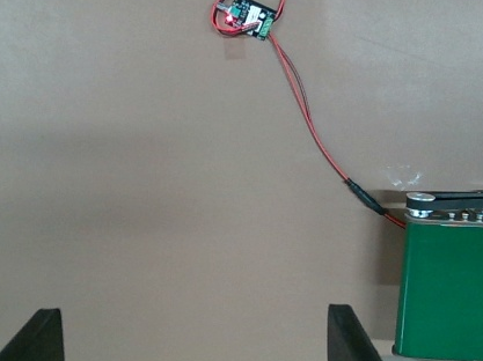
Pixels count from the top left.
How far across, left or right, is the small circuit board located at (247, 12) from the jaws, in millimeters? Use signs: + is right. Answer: 33
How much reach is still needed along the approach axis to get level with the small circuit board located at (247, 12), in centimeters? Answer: 34.5
